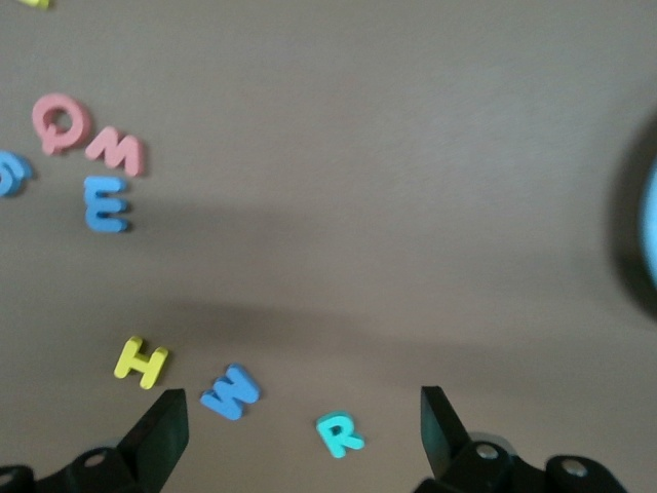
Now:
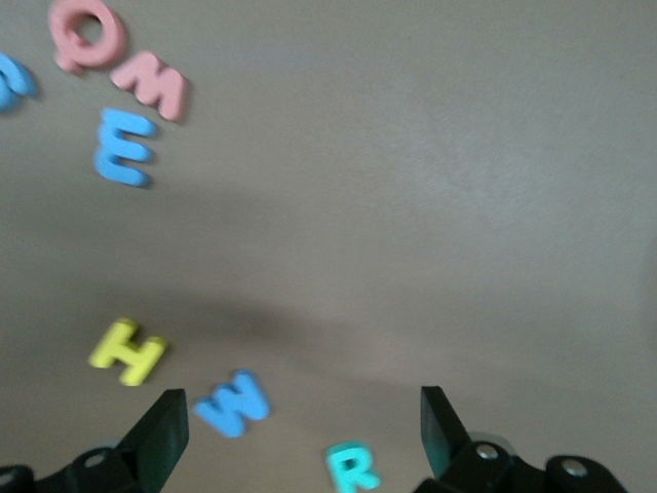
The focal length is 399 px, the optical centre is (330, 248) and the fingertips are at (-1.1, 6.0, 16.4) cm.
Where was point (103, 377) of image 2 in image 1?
[126, 384]
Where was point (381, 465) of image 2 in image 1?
[365, 429]
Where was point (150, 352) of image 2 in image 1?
[156, 360]
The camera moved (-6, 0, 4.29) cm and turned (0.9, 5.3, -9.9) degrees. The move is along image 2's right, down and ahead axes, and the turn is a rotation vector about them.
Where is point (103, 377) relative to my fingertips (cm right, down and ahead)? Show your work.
Match in image 1: (126, 384)
Lens distortion: small
With the camera's turn undone = (126, 384) rotated by (-0.9, -5.3, 9.9) degrees = (53, 356)
Shift in x = 53 − 103 = -50 px
Pixels from centre = 53 − 330 = -277 px
Depth = (focal length × move right − pixels from centre × move ahead) ÷ shift = (399 × (-6) − (-277) × 4.29) ÷ (-50) = (-2394 − (-1188.33)) ÷ (-50) = -1205.67 ÷ (-50) = 24.1 cm
Right of the camera ≈ -14.0 cm
Down from the camera ≈ 7.9 cm
From the fingertips = (right, down, depth) − fingertips = (-14.0, 7.9, 24.1) − (-1.1, 6.0, 16.4) = (-12.9, 1.9, 7.7) cm
Between the fingers? no
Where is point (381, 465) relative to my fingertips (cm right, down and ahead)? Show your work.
Match in image 1: (365, 429)
Lens distortion: small
With the camera's turn undone = (365, 429) rotated by (-0.9, -5.3, 9.9) degrees = (296, 437)
Shift in x = 296 − 381 = -85 px
Pixels from centre = 296 − 330 = -34 px
Depth = (focal length × move right − pixels from centre × move ahead) ÷ shift = (399 × (-6) − (-34) × 4.29) ÷ (-85) = (-2394 − (-145.86)) ÷ (-85) = -2248.14 ÷ (-85) = 26.4 cm
Right of the camera = (x − centre x) × depth ÷ focal length = (381 − 330) × 26.4 ÷ 399 = 3.4 cm
Down from the camera = (y − centre y) × depth ÷ focal length = (465 − 248) × 26.4 ÷ 399 = 14.4 cm
From the fingertips = (right, down, depth) − fingertips = (3.4, 14.4, 26.4) − (-1.1, 6.0, 16.4) = (4.5, 8.4, 10.0) cm
Between the fingers? no
